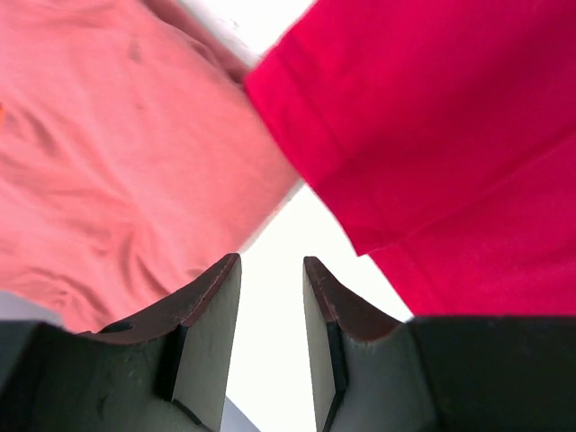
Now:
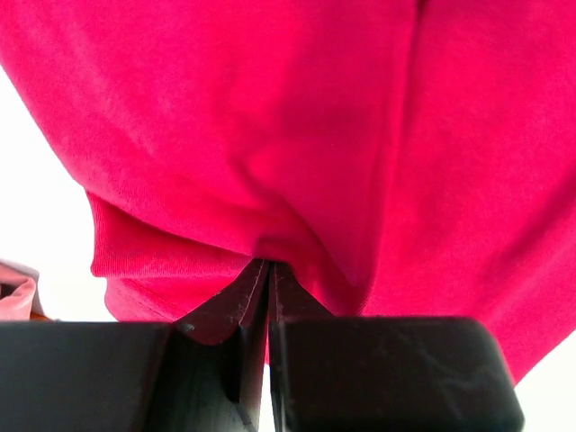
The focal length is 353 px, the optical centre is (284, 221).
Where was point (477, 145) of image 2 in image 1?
out of view
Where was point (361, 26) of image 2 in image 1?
out of view
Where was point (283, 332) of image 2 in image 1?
on the gripper
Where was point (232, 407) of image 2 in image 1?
on the gripper
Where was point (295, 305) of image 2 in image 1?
on the gripper
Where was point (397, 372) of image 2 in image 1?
on the gripper
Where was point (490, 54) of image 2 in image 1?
out of view
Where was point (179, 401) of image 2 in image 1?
on the gripper
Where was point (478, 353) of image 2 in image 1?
on the gripper
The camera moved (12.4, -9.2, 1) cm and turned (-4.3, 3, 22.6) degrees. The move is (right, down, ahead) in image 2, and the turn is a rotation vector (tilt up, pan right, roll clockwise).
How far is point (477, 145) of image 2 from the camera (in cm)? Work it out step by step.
Match in image 1: out of view, so can't triangulate
Depth ≈ 11.2 cm
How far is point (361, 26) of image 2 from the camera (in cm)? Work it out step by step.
Match in image 1: out of view, so can't triangulate
Depth ≈ 10.3 cm
